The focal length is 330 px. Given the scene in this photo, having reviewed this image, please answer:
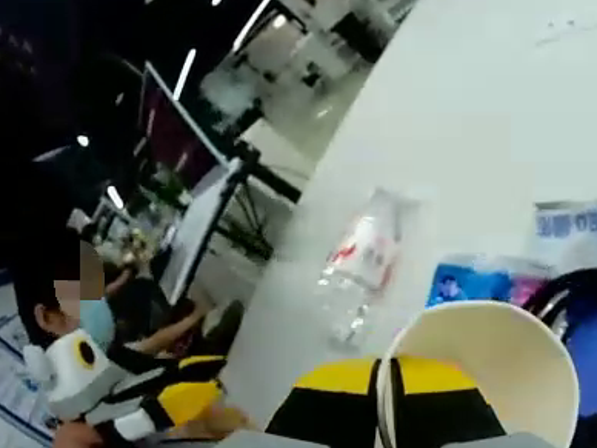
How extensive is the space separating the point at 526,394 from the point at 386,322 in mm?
203

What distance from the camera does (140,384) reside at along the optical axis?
264mm

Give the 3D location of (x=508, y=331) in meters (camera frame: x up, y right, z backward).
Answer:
(-0.042, 0.073, -0.095)

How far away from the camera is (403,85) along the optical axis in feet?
1.778

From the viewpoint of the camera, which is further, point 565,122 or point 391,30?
point 391,30

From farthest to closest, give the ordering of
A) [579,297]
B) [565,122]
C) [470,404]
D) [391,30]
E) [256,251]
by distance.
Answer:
[391,30]
[256,251]
[565,122]
[579,297]
[470,404]

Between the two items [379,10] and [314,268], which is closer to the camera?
[314,268]

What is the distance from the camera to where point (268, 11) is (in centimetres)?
413.6

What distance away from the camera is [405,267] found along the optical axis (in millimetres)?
309

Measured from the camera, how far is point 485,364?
0.333 ft

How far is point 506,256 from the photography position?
0.214 m

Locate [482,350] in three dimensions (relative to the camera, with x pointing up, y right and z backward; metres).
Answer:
(-0.050, 0.066, -0.101)

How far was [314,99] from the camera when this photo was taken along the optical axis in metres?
4.170

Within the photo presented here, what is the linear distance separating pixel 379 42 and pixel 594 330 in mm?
3296

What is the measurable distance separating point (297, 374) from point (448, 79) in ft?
1.546

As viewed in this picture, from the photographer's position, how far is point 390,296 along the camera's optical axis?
30.5 cm

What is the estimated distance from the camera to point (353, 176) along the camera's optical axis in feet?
1.672

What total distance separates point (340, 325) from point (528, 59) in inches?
15.78

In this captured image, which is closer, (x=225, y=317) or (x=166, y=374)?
(x=166, y=374)

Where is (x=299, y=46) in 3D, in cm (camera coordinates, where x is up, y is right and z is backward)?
(216.9, -8.7, -360.8)

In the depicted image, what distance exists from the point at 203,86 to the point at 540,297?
206.38 inches

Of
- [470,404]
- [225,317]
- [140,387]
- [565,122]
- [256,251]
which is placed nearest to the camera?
[470,404]

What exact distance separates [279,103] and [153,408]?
16.193ft
